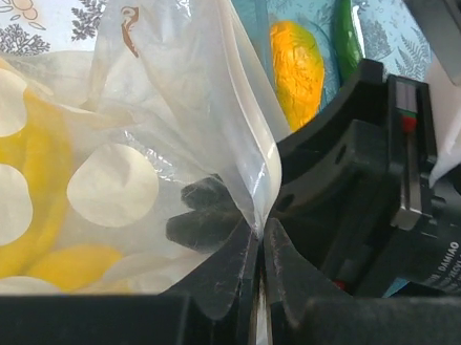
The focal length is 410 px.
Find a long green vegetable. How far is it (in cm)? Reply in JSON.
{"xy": [349, 45], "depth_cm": 43.6}
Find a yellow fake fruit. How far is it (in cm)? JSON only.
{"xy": [297, 57], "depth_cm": 32.9}
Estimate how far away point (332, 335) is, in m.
0.03
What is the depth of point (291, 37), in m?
0.33
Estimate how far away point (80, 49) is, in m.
0.28
